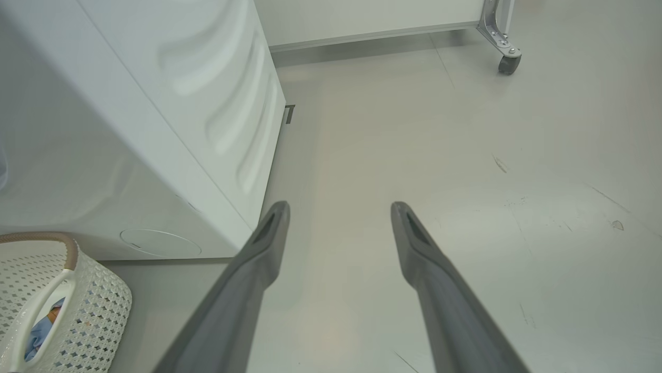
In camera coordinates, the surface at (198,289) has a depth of 426 mm.
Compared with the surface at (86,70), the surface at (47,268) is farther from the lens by 202 mm.
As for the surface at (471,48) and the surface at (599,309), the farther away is the surface at (471,48).
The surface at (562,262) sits 369 mm from the camera.
